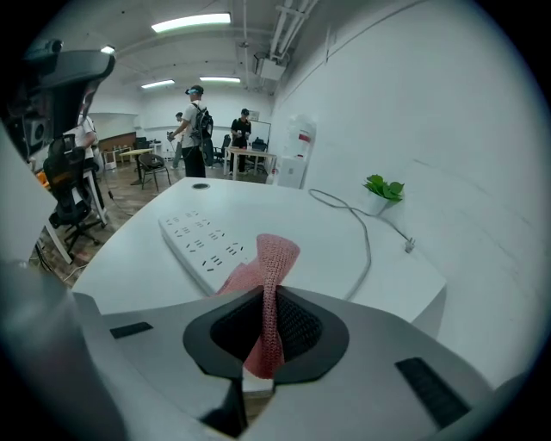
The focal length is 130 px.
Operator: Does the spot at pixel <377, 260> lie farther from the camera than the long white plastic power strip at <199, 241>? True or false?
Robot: True
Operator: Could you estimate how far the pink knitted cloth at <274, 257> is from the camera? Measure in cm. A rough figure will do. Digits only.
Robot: 12
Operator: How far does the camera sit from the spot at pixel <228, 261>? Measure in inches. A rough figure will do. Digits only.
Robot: 6
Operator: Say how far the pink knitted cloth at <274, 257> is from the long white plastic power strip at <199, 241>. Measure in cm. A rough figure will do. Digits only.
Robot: 13
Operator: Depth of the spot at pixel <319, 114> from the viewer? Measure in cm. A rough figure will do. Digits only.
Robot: 112
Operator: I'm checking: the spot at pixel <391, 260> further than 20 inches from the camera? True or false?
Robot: False
